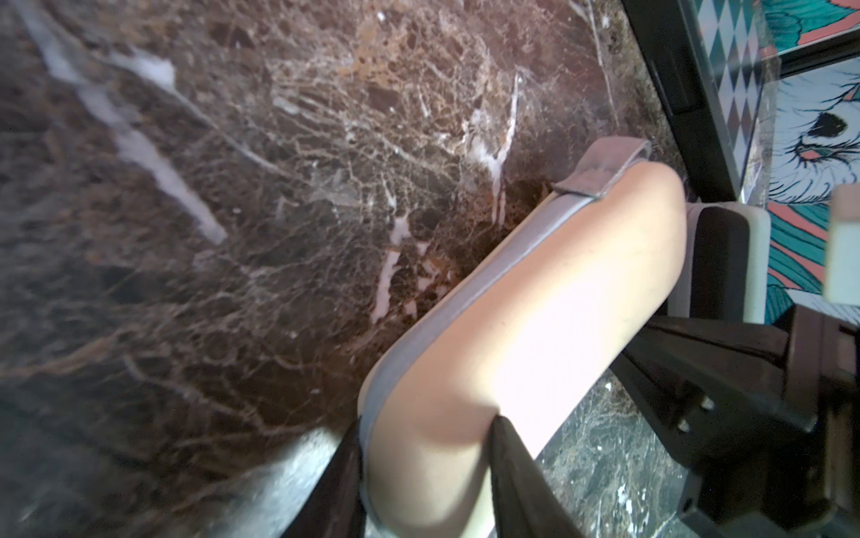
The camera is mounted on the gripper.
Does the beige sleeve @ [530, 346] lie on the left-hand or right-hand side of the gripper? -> Right for the beige sleeve @ [530, 346].
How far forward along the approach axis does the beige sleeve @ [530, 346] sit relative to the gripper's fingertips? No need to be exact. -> About 1 centimeter, forward only.
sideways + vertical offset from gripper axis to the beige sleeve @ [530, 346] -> It's 1.3 inches to the right and 0.9 inches up in the gripper's frame.
